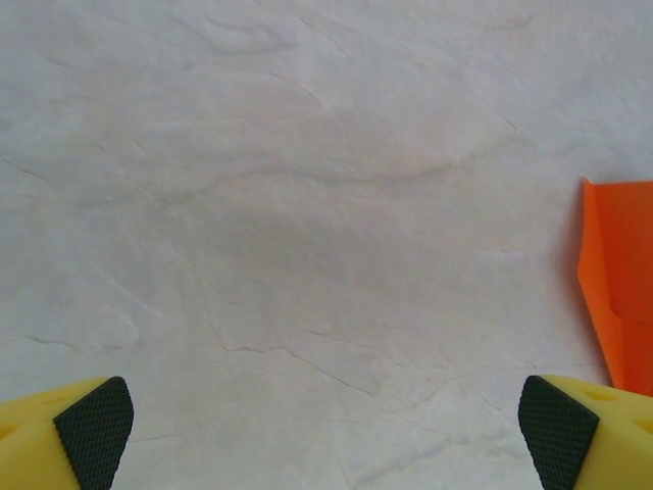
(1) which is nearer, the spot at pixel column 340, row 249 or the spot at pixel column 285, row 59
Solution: the spot at pixel column 340, row 249
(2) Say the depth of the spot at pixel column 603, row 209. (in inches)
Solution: 12.0 inches
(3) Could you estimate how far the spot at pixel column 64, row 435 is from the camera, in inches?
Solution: 2.8 inches
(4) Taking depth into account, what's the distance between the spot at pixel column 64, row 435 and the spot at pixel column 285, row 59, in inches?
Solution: 11.8 inches
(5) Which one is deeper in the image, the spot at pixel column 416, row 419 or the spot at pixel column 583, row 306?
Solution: the spot at pixel column 583, row 306
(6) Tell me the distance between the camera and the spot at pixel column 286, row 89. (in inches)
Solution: 11.9 inches
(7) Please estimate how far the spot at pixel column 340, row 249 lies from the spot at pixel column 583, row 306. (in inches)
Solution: 7.1 inches
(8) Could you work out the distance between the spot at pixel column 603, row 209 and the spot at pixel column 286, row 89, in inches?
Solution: 10.2 inches
